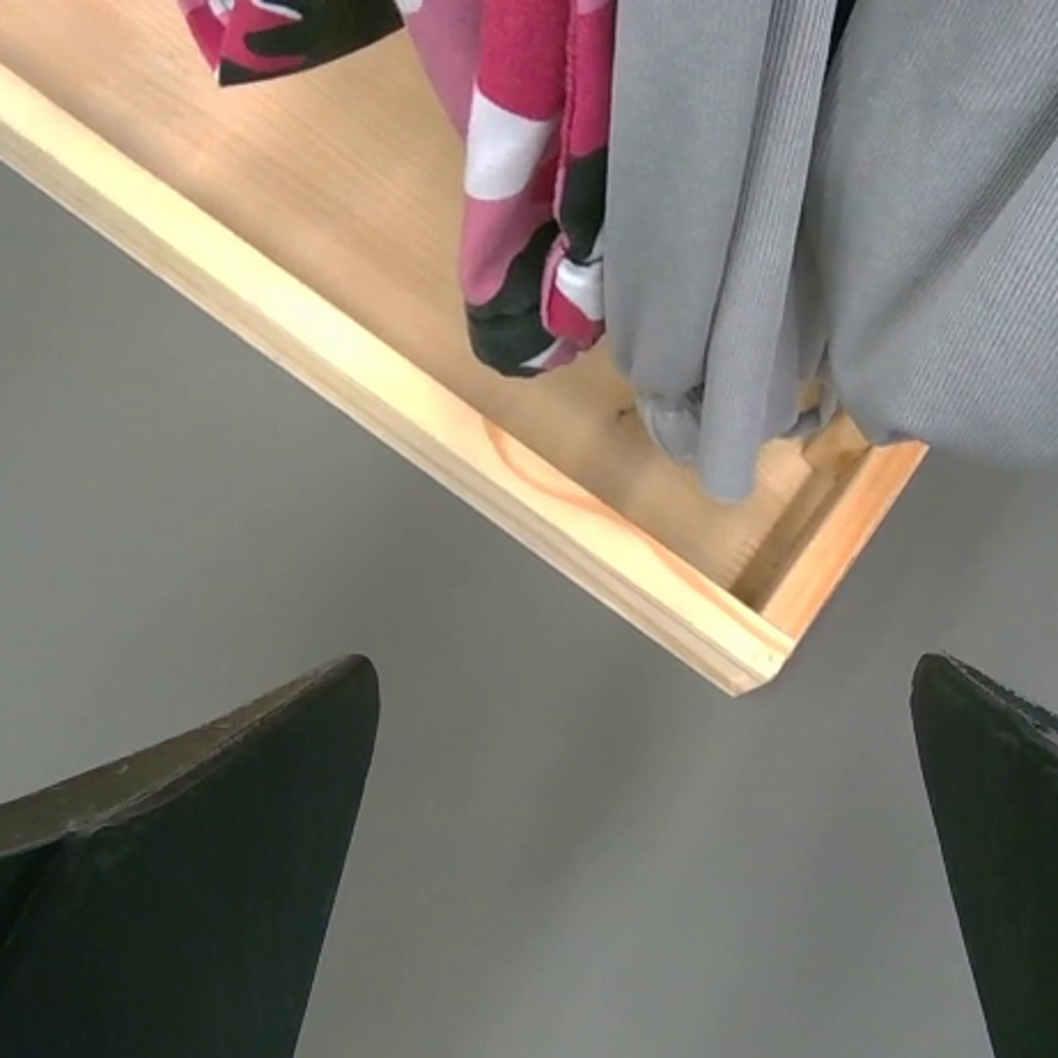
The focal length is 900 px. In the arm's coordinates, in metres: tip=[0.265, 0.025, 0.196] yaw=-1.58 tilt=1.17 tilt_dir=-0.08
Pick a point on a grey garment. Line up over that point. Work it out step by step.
Grey garment: at (1045, 177)
Spot straight below the gripper: (566, 761)
Error right in the picture ≈ 0.047 m
Error up in the picture ≈ 0.062 m
Picture right, in the arm's axes = (cos(yaw), sin(yaw)) = (cos(-1.58), sin(-1.58)) = (-0.009, -1.000)
Picture up, in the arm's axes = (-sin(yaw), cos(yaw)) = (1.000, -0.009)
Move = error right × picture right + error up × picture up = 0.047 × (-0.009, -1.000) + 0.062 × (1.000, -0.009) = (0.062, -0.048) m
Goal = tip + move = (0.265, 0.025) + (0.062, -0.048) = (0.327, -0.023) m
Distance to move = √(0.062² + (-0.048)²) = 0.078 m
Lined up before moving (within 0.02 m)? 0.078 ≥ 0.02, so no
